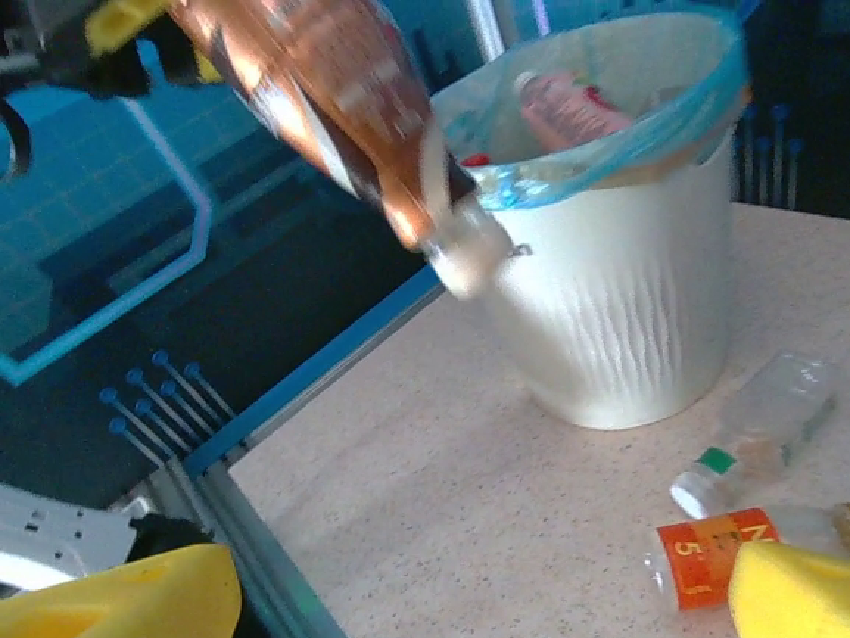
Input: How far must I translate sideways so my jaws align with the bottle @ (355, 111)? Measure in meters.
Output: left by 0.041
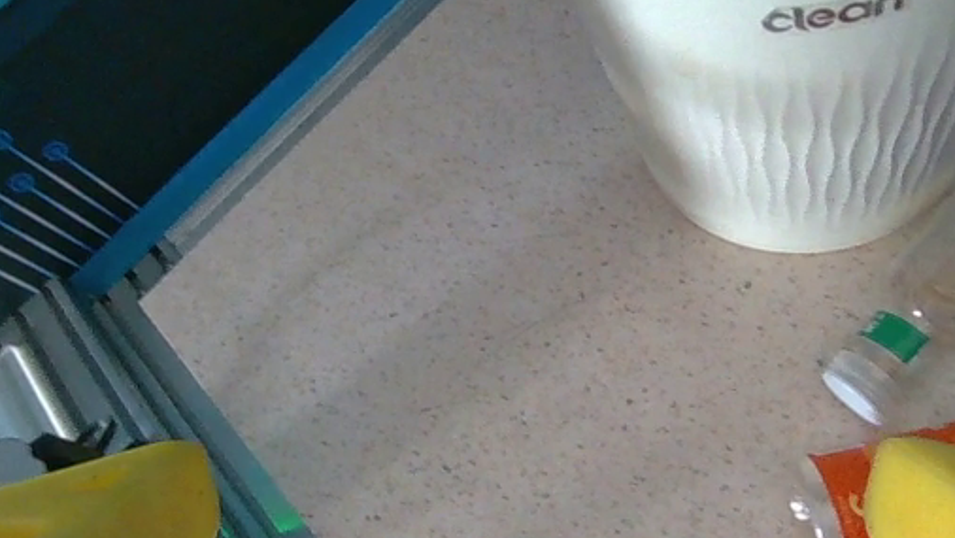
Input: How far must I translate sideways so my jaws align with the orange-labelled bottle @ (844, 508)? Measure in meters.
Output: right by 0.141
